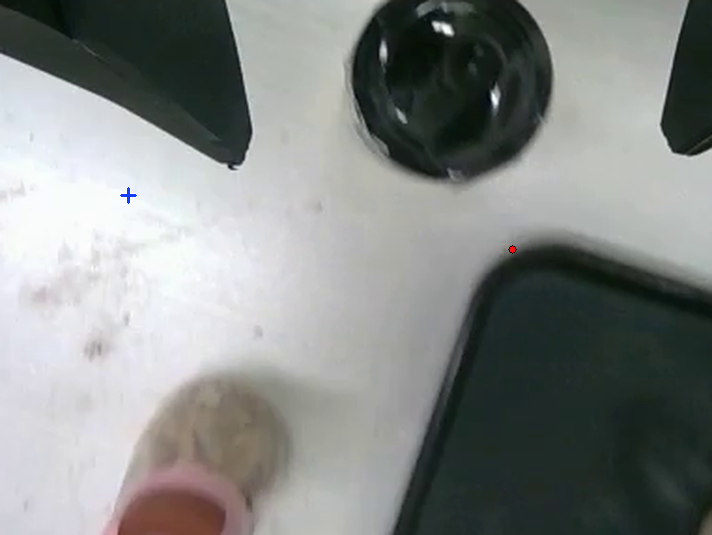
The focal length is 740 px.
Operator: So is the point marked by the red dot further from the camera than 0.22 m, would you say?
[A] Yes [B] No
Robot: [A]
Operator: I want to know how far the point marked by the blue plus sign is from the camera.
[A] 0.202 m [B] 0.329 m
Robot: [B]
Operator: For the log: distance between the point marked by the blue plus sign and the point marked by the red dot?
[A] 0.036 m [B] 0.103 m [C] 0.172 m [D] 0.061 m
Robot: [C]
